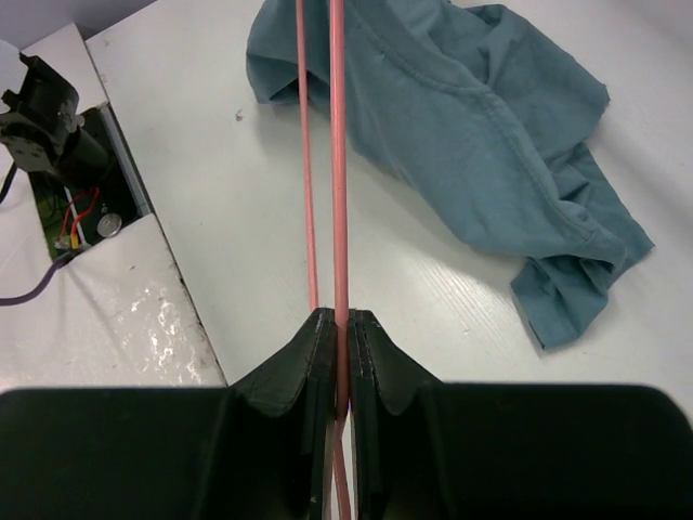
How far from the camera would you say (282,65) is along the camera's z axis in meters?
0.451

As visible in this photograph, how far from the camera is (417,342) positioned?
15.18 inches

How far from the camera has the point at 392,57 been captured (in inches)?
15.04

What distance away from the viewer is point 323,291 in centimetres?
41.8

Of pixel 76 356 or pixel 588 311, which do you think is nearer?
pixel 588 311

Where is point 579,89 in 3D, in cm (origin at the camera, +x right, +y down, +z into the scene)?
(24.3, -17.3, 43.3)

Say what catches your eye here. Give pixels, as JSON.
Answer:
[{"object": "hanger", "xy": [338, 163]}]

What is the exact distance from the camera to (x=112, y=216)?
491mm

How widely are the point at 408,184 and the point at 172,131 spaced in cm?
30.7

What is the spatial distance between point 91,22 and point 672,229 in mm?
800

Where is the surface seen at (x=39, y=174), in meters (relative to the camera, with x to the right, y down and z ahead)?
(-0.385, -0.106, 0.536)

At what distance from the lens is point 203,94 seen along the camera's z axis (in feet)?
1.787

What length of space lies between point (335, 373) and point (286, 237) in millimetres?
348

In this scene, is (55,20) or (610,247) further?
(55,20)

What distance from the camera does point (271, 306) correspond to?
0.422m

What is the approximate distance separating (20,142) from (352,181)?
32.6cm

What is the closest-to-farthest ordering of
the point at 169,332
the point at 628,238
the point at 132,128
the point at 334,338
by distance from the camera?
1. the point at 334,338
2. the point at 628,238
3. the point at 169,332
4. the point at 132,128

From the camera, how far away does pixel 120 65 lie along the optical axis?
23.36 inches
